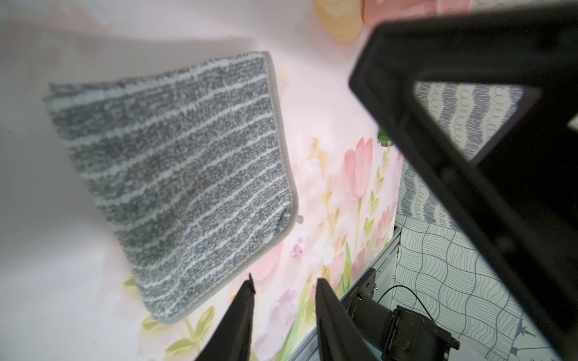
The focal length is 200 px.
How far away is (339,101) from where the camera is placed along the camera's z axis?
25.0 centimetres

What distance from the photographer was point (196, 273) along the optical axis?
0.467 feet

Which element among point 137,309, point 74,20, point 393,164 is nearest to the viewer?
point 74,20

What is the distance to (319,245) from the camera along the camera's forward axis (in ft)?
0.90

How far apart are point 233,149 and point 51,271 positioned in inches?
4.11

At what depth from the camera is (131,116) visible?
92 millimetres

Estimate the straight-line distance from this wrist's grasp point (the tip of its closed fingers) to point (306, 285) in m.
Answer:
0.19

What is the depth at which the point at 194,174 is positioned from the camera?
12.0 cm

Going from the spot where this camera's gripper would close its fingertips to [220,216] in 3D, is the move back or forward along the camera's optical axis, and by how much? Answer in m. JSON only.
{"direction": "forward", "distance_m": 0.047}

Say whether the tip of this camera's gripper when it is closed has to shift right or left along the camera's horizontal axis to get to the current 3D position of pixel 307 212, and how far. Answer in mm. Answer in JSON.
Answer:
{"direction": "right", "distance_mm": 26}

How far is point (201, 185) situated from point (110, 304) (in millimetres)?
80

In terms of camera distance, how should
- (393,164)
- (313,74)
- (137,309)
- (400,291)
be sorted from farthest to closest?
(400,291)
(393,164)
(313,74)
(137,309)

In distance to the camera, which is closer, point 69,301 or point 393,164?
point 69,301

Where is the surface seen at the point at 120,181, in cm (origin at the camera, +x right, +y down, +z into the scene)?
(-7.8, 0.3, 9.6)

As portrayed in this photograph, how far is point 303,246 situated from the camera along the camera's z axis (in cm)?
24.7

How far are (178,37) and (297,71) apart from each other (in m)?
0.11

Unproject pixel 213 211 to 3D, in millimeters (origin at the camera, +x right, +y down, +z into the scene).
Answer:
(-49, 23, 138)

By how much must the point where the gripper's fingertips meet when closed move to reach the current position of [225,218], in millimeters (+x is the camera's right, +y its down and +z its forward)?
(-44, -22, 51)

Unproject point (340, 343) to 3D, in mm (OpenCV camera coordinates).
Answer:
(17, 47, 61)

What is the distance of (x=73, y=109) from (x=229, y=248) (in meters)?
0.12

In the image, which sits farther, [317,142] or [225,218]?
[317,142]

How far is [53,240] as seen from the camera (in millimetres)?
95

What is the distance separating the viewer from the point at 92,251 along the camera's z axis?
0.347 ft

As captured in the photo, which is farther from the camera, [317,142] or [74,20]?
[317,142]

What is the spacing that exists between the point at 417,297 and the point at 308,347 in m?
0.47

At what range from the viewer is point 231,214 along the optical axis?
0.15 m

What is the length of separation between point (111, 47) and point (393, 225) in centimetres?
59.4
